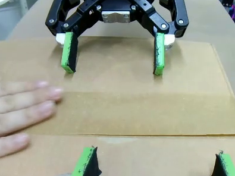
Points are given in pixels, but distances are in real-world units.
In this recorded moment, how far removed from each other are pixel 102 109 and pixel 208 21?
1.486 feet

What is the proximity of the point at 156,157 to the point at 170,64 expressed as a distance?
4.53 inches

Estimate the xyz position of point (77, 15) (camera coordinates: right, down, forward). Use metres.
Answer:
(-0.043, -0.077, 0.218)

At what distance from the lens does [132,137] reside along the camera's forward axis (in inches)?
6.73

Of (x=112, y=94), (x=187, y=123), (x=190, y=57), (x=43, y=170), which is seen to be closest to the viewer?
(x=43, y=170)

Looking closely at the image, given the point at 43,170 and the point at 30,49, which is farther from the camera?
the point at 30,49

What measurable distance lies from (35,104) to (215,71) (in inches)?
7.49

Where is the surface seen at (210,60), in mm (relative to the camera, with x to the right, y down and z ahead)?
(108, -34, 235)

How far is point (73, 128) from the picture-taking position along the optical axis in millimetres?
180

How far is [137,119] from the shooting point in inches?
7.20

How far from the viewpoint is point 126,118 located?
185 mm

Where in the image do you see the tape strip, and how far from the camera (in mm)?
[146,113], 187 mm

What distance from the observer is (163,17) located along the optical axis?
51.3 centimetres

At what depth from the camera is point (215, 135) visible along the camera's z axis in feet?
0.54

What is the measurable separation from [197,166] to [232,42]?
0.40 meters

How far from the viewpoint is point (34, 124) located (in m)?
0.18

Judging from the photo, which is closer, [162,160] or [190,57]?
[162,160]

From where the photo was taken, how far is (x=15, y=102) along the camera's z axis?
0.18m
